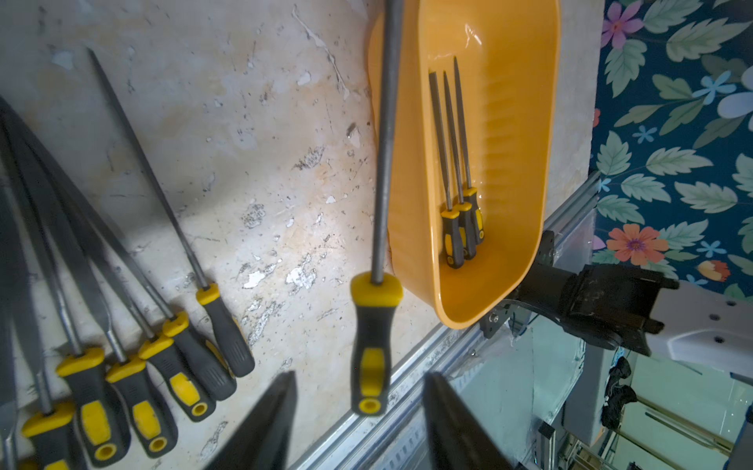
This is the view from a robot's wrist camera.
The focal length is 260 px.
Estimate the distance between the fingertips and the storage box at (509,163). 25.7 centimeters
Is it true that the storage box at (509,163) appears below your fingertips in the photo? no
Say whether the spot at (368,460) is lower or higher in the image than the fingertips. lower
